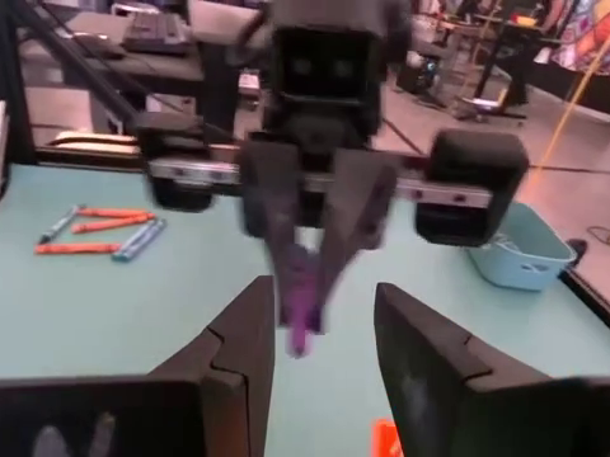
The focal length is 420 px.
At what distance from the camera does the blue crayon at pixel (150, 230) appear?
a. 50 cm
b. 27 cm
a
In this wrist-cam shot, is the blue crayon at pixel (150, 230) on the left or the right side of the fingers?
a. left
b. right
a
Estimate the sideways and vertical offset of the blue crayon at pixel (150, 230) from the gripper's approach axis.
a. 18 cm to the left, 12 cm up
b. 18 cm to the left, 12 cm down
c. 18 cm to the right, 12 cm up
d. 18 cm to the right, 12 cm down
b
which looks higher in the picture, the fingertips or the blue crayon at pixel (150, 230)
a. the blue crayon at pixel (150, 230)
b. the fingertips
a
